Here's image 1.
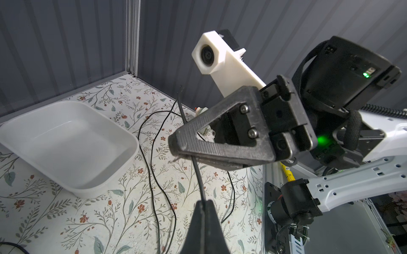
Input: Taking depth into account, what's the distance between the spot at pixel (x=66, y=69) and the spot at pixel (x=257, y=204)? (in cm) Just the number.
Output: 73.4
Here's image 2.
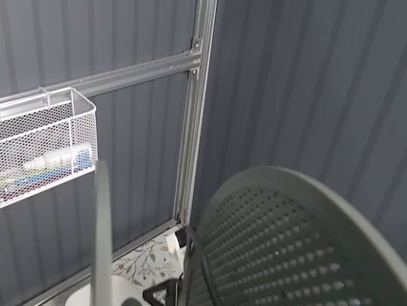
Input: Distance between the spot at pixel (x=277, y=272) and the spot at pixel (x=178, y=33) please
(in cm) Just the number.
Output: 79.0
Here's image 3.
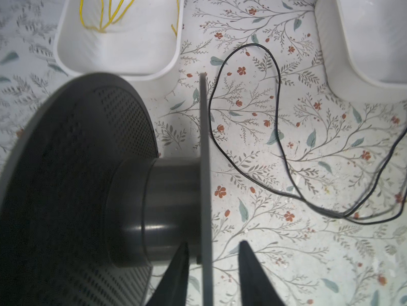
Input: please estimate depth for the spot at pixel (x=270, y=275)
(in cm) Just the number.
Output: 22.4
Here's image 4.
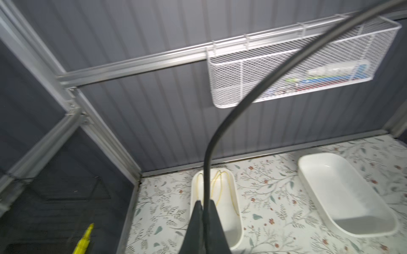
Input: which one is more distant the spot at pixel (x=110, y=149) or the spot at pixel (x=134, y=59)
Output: spot at pixel (x=110, y=149)
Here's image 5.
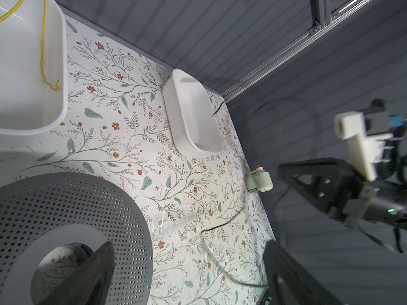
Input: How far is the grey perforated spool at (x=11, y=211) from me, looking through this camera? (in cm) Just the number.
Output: 14.1
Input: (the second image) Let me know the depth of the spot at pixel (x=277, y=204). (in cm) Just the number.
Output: 13.0
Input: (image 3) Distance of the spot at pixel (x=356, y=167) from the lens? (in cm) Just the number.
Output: 25.8
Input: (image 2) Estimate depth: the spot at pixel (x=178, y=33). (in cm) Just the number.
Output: 85.5
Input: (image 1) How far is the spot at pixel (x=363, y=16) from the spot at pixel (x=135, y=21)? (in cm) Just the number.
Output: 73.8
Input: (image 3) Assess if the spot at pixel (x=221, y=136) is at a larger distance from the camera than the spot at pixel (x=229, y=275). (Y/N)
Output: Y
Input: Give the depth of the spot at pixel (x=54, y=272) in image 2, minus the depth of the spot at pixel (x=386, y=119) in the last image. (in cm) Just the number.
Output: 56.3
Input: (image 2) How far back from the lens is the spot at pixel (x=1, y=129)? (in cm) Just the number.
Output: 54.6
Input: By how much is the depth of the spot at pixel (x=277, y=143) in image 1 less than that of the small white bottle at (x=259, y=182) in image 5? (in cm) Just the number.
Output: 55.3
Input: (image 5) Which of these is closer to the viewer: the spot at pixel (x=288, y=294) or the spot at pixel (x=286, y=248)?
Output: spot at pixel (x=288, y=294)
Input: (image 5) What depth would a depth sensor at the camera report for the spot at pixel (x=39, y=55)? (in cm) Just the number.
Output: 26.1
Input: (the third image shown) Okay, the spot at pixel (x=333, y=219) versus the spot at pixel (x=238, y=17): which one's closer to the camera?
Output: spot at pixel (x=333, y=219)
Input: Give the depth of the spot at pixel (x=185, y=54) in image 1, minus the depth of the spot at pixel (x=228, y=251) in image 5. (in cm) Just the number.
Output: 12.3
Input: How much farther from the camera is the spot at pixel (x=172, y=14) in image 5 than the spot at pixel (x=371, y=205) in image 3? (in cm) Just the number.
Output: 22.0
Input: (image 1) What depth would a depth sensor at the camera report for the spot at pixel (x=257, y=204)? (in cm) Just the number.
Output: 45.2
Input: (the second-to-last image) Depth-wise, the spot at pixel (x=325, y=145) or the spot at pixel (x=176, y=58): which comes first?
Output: spot at pixel (x=176, y=58)
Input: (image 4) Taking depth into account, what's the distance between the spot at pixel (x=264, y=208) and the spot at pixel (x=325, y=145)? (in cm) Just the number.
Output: 41.6
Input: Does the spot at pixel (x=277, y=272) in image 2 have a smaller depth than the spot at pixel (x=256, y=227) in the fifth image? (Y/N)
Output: Y
